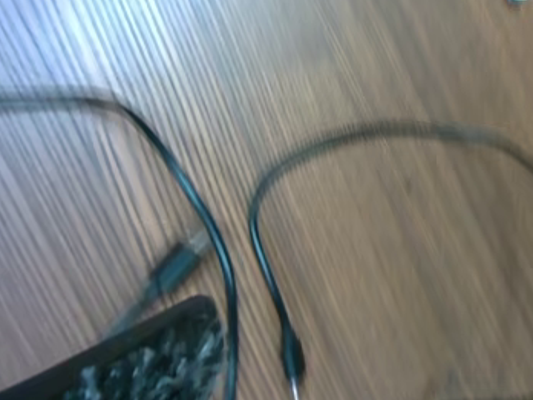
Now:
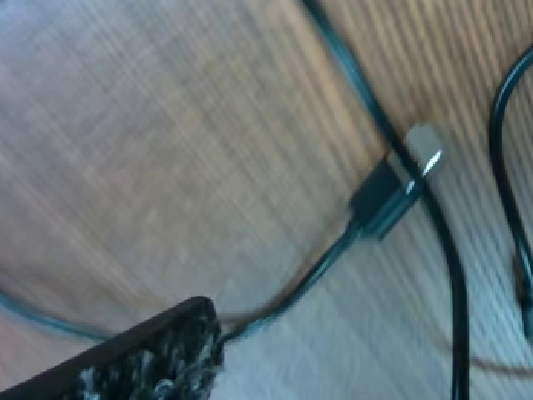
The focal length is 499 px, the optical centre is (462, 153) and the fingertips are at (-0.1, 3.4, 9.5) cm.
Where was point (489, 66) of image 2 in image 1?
[247, 183]
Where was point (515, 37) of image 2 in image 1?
[262, 166]
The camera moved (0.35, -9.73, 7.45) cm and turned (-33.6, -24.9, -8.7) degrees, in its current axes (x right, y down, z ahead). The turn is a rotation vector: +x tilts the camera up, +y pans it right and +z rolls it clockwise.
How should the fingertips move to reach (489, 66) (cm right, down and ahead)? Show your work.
In image 1: (247, 183)
Lens distortion: small
Without the rotation = (247, 183) rotated by (33.6, 24.9, 8.7) degrees = (489, -149)
Shift in y = -149 - 66 = -215 px
Pixels from centre = -149 - 153 = -302 px
Depth = (focal length * move down - pixels from centre * move ahead) / shift = (499 * (-9.73) - (-302) * 7.45) / (-215) = (-4855.27 - (-2249.9)) / (-215) = -2605.37 / (-215) = 12.1 cm
Right of the camera = (x - centre x) * depth / focal length = (489 - 462) * 12.1 / 499 = 0.7 cm
Down from the camera = (y - centre y) * depth / focal length = (66 - 153) * 12.1 / 499 = -2.1 cm
From the fingertips = (right, down, depth) - fingertips = (0.7, -2.1, 12.1) - (-0.1, 3.4, 9.5) = (0.8, -5.5, 2.6) cm
If I closed now, would that point be between the fingertips? no
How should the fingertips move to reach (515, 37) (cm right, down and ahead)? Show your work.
In image 1: (262, 166)
Lens distortion: small
Without the rotation = (262, 166) rotated by (33.6, 24.9, 8.7) degrees = (505, -171)
Shift in y = -171 - 37 = -208 px
Pixels from centre = -171 - 153 = -324 px
Depth = (focal length * move down - pixels from centre * move ahead) / shift = (499 * (-9.73) - (-324) * 7.45) / (-208) = (-4855.27 - (-2413.8)) / (-208) = -2441.47 / (-208) = 11.7 cm
Right of the camera = (x - centre x) * depth / focal length = (515 - 462) * 11.7 / 499 = 1.2 cm
Down from the camera = (y - centre y) * depth / focal length = (37 - 153) * 11.7 / 499 = -2.7 cm
From the fingertips = (right, down, depth) - fingertips = (1.2, -2.7, 11.7) - (-0.1, 3.4, 9.5) = (1.3, -6.1, 2.2) cm
If I closed now, would that point be between the fingertips? no
